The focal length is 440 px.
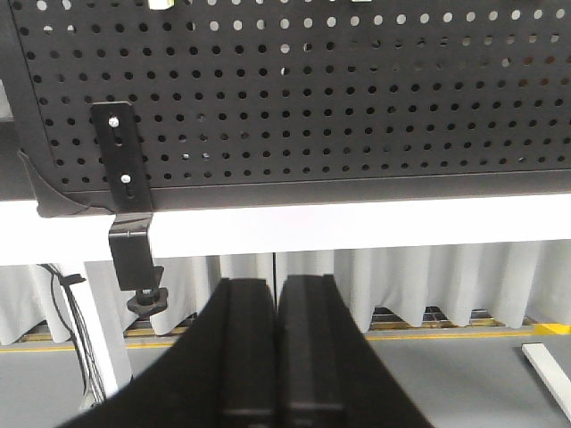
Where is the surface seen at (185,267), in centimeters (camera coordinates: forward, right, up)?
(128.8, -26.1, -21.5)

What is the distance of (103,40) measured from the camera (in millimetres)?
301

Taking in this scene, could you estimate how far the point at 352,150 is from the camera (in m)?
0.35

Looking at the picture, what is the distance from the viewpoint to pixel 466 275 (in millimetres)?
1301

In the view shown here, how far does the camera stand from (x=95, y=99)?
1.050 ft

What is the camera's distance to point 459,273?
51.22 inches

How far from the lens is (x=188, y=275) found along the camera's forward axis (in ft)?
4.27

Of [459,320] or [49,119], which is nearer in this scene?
[49,119]

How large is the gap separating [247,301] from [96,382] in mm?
807

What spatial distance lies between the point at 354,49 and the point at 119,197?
214 mm

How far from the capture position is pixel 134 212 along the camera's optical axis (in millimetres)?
361

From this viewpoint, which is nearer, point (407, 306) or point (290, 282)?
point (290, 282)

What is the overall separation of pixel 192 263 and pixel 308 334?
1.19 meters

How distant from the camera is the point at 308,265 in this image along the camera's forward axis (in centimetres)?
127.0

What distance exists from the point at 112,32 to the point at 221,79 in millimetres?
78

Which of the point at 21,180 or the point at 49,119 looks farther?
the point at 21,180

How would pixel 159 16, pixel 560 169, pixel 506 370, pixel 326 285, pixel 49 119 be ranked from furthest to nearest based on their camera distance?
pixel 506 370 → pixel 560 169 → pixel 49 119 → pixel 159 16 → pixel 326 285

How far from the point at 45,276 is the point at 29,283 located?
11.9cm

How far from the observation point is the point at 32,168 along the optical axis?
1.129ft

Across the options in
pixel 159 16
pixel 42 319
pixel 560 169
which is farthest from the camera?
pixel 42 319

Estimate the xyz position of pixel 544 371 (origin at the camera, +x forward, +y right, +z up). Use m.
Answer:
(1.218, 0.748, -0.489)

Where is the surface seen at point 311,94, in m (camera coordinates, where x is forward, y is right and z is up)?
(0.326, 0.028, 0.074)

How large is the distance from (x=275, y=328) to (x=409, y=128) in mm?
285
